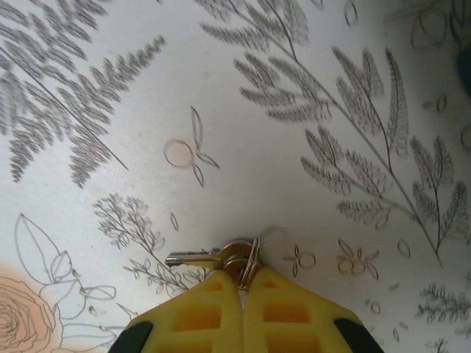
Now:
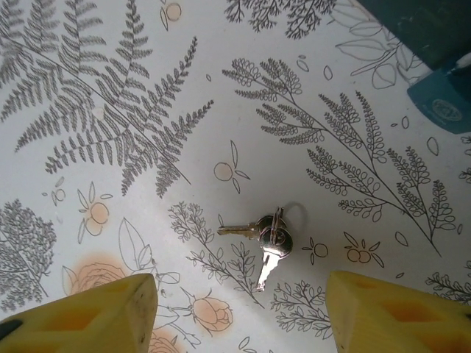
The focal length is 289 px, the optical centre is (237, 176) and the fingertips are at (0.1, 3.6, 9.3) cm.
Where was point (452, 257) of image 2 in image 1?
[454, 267]
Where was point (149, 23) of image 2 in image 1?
out of view
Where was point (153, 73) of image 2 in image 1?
out of view
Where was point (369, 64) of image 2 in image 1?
[412, 6]
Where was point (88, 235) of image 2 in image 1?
out of view
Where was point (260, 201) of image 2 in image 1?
[232, 200]
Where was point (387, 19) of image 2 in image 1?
out of view
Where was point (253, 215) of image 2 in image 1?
[221, 217]
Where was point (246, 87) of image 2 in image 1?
[221, 22]
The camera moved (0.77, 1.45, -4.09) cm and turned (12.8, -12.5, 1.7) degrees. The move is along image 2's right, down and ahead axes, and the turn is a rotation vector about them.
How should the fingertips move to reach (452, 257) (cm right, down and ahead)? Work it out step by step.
In image 1: (454, 267)
Lens distortion: small
With the camera's turn undone = (454, 267) rotated by (-12.8, 12.5, -1.7) degrees = (618, 369)
Parallax in x = 618 - 452 = 166 px
Pixels from centre = 618 - 237 = 381 px
Depth = (focal length × move right - pixels from centre × move ahead) / parallax = (289 × 0.77 - 381 × (-4.09)) / 166 = (222.53 - (-1558.29)) / 166 = 1780.82 / 166 = 10.7 cm
Right of the camera = (x - centre x) × depth / focal length = (452 - 237) × 10.7 / 289 = 8.0 cm
Down from the camera = (y - centre y) × depth / focal length = (257 - 176) × 10.7 / 289 = 3.0 cm
From the fingertips = (right, down, depth) - fingertips = (8.0, 3.0, 10.7) - (0.1, 3.6, 9.3) = (7.9, -0.6, 1.4) cm
Between the fingers? no
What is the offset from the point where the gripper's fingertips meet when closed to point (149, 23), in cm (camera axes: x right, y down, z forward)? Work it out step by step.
In image 1: out of view, so can't triangulate
Estimated depth ≈ 12.8 cm
Right of the camera ≈ -4.0 cm
Down from the camera ≈ -6.9 cm
From the fingertips = (right, down, depth) - fingertips = (-4.0, -6.9, 12.8) - (0.1, 3.6, 9.3) = (-4.1, -10.5, 3.5) cm
Between the fingers? no
